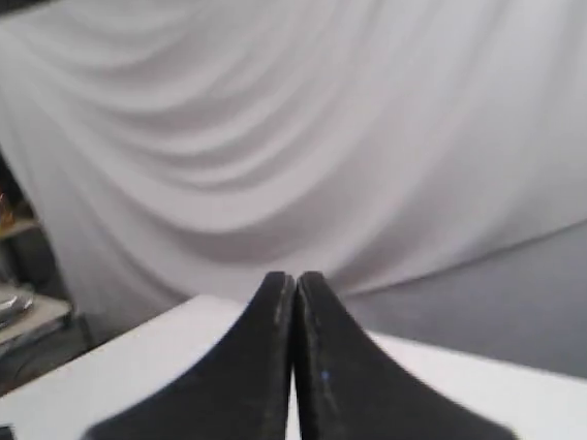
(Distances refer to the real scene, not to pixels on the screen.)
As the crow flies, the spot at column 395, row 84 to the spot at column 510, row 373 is 48.9 cm.
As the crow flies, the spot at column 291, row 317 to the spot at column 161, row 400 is 3.6 cm.
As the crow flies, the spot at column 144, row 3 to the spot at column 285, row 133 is 43.7 cm.
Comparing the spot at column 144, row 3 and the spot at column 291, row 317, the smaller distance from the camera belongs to the spot at column 291, row 317.
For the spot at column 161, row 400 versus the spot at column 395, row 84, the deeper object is the spot at column 395, row 84.
